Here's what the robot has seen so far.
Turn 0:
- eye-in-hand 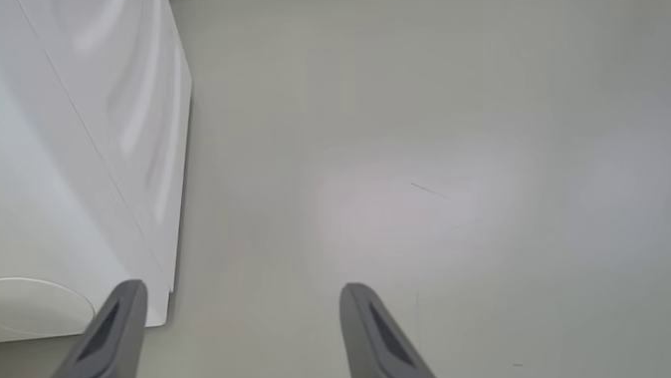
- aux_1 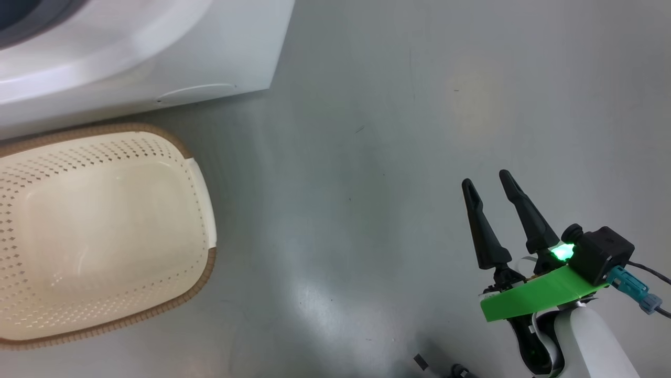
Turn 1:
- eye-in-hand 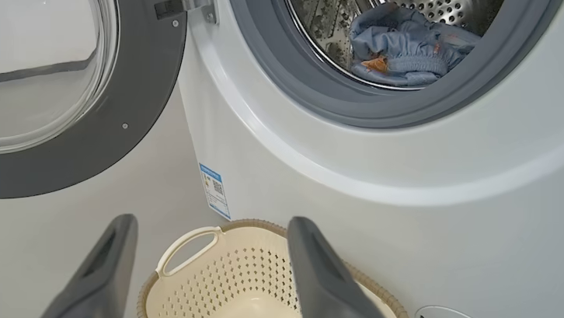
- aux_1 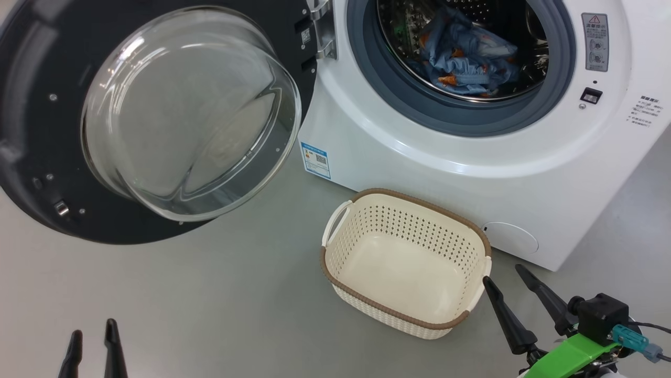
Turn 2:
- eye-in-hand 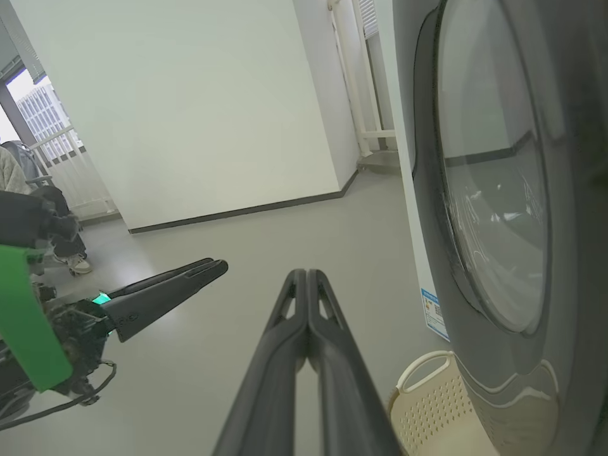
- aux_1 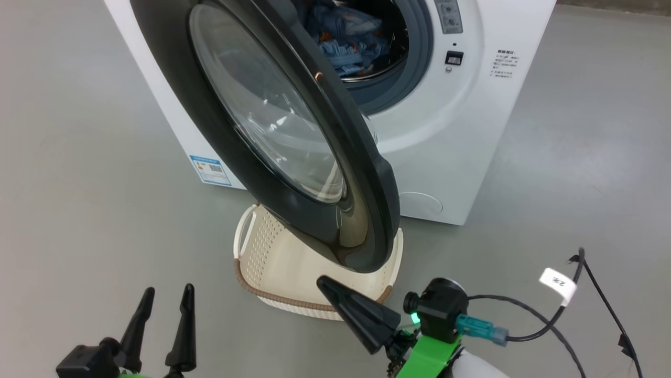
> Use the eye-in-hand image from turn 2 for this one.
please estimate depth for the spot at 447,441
The depth is 48.3 cm.
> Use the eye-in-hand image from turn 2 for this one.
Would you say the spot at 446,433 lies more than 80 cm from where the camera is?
No.
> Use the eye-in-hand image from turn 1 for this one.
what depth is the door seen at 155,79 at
I'd say 47.3 cm.
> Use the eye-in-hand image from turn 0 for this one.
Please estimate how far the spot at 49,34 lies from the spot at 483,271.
Around 39.9 cm, point to point.
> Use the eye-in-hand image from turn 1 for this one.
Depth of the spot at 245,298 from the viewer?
57.5 cm, roughly.
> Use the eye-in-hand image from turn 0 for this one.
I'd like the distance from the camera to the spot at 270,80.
It's about 70.5 cm away.
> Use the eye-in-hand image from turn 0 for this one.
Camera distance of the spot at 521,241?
Close to 48.7 cm.
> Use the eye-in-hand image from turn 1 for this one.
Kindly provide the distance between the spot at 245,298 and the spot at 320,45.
Somewhere around 37.7 cm.
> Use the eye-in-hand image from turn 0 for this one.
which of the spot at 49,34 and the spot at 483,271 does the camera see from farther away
Farther: the spot at 483,271
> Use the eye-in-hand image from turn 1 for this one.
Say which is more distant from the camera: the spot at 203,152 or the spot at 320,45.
The more distant is the spot at 203,152.
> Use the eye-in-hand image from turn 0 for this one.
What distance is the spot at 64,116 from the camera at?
Roughly 28.4 cm from the viewpoint.
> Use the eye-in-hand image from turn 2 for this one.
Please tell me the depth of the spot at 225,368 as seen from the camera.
It's 76.8 cm away.
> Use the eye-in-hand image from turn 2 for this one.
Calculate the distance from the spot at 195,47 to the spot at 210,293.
About 137.0 cm.
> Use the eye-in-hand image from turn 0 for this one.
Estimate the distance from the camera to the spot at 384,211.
Estimated at 52.3 cm.
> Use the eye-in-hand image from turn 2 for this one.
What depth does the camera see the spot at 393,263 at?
The spot at 393,263 sits about 98.9 cm away.
